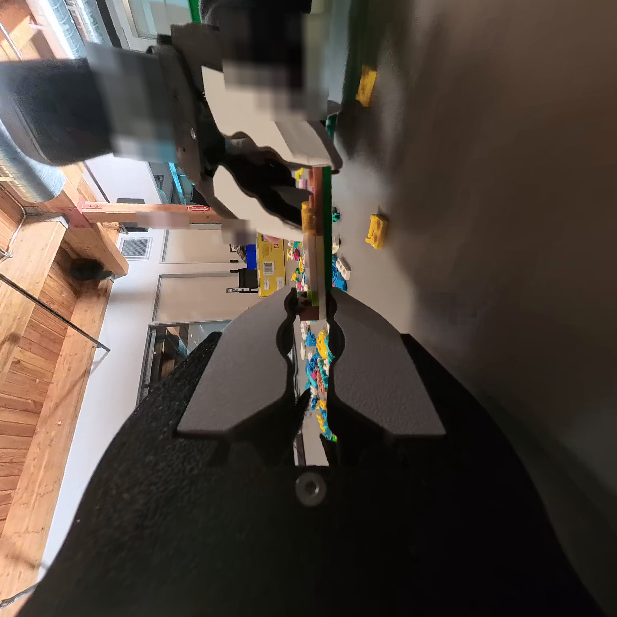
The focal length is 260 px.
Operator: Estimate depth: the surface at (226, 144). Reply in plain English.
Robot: About 17.7 cm from the camera.
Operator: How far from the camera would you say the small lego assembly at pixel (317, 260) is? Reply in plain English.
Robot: Its depth is about 10.8 cm.
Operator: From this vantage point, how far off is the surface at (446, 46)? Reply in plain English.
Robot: I'd estimate 9.4 cm.
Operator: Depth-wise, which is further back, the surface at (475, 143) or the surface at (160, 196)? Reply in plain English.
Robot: The farther one is the surface at (160, 196).
